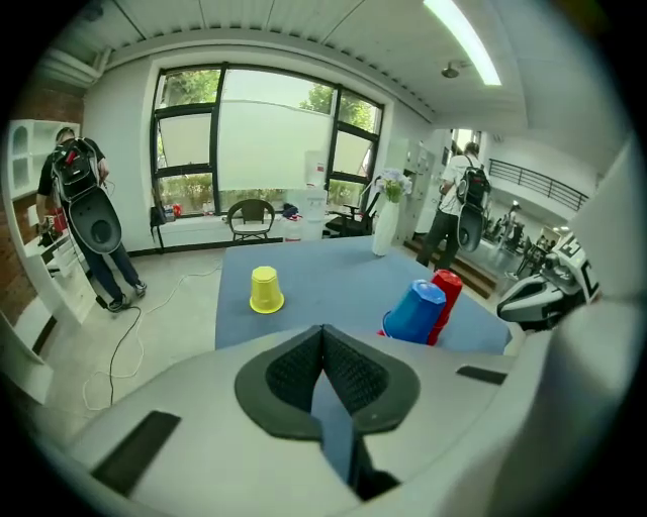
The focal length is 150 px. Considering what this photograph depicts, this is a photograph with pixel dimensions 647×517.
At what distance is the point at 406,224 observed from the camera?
2.637 meters

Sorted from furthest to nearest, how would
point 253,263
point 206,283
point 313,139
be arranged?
1. point 313,139
2. point 206,283
3. point 253,263

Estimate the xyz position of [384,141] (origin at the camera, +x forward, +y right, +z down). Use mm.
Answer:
(2263, 1140, -2003)

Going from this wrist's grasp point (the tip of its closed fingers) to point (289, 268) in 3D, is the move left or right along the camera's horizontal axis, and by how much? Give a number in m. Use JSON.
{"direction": "left", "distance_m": 0.102}

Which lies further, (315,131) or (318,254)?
(315,131)

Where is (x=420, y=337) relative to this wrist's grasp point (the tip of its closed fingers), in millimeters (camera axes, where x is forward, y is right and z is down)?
(54, 121, 58)

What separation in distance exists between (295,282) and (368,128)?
314.7 cm

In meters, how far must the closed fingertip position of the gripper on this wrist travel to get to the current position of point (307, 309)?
0.224

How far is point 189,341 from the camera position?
0.789 metres

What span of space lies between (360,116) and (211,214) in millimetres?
2922

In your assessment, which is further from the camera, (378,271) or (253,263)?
(378,271)

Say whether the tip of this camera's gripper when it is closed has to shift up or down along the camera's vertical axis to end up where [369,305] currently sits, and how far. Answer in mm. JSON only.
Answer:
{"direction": "down", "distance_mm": 74}

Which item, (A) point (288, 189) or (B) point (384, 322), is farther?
(A) point (288, 189)

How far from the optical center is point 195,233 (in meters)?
1.677

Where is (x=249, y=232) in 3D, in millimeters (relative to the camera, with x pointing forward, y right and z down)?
(1540, -770, -219)

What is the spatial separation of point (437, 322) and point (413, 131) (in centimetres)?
359.8

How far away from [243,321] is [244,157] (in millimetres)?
2279

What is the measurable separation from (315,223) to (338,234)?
503mm

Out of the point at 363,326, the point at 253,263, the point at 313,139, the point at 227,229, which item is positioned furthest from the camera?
the point at 313,139

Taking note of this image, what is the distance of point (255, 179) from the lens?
77.96 inches

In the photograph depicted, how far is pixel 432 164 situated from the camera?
2.224 m

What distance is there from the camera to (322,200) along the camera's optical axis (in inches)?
76.70

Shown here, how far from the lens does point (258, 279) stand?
10.70 inches

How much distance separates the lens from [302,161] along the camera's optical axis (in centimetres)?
213.8

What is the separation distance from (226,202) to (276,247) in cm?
198.2

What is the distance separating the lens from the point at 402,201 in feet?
7.691

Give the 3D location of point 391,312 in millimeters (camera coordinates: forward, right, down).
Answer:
(201, 102, 86)
